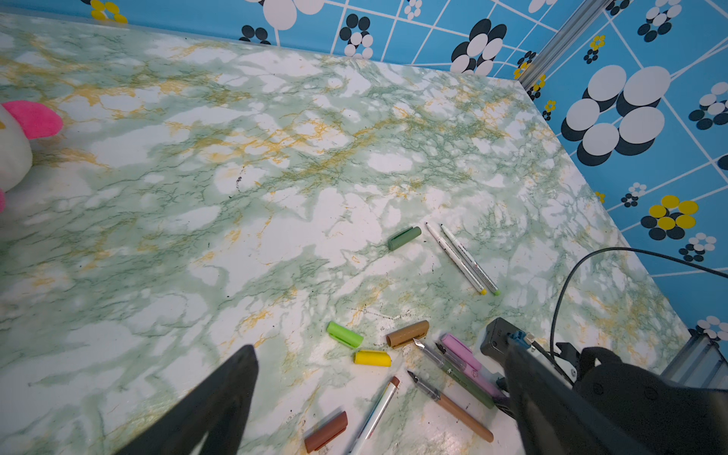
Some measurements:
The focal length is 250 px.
If the pink pen seen at [453, 345] stays put and the light green cap seen at [339, 332] is nudged so they separate, which way is the light green cap seen at [339, 332] nudged, left or right, as the camera sees it?
Answer:
left
Is the claim 'the green-tipped white pen seen at [484, 277] is not on the left side of the photo' correct?
Answer:
yes
Would nudging the camera rightward bring the green-tipped white pen seen at [484, 277] closer to the middle of the view?
Answer:
yes
